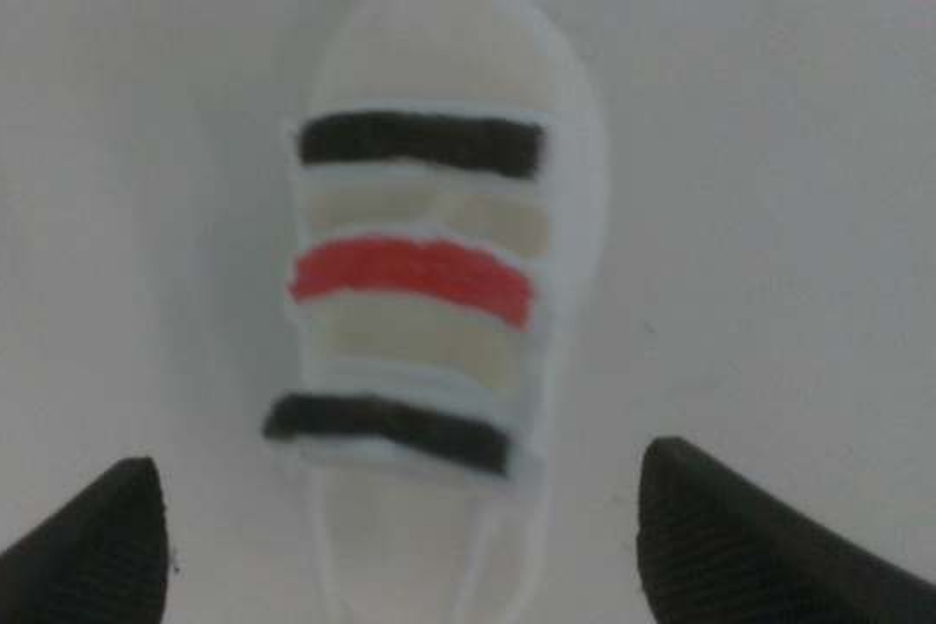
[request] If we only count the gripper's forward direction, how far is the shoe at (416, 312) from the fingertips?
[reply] Depth-wise, along the approach, the shoe at (416, 312) lies in front of the fingers by 15 mm.
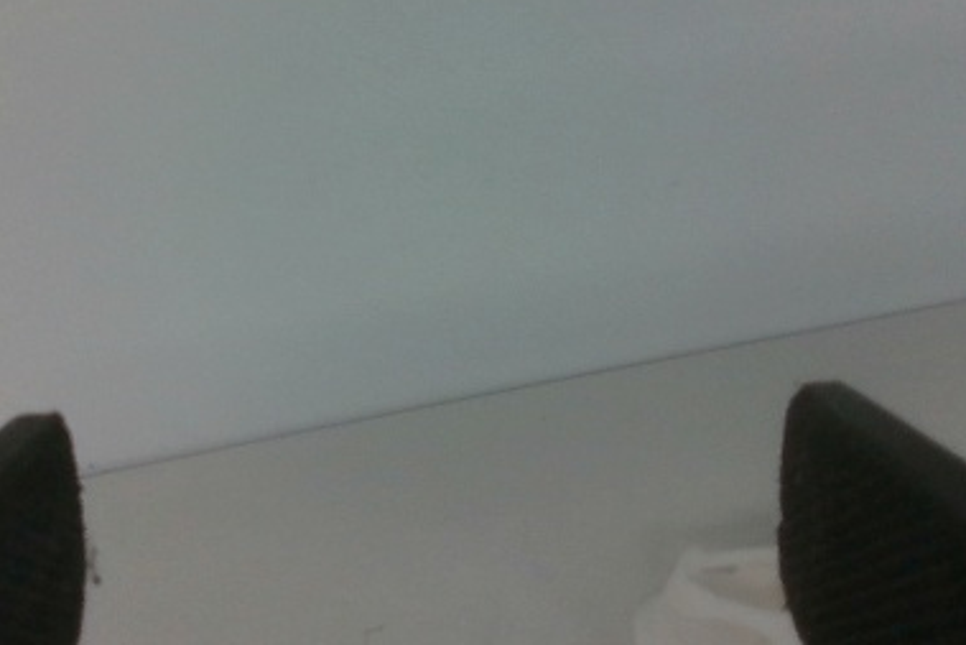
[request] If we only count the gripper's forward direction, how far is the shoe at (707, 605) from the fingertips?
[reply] Depth-wise, along the approach, the shoe at (707, 605) lies in front of the fingers by 273 mm.
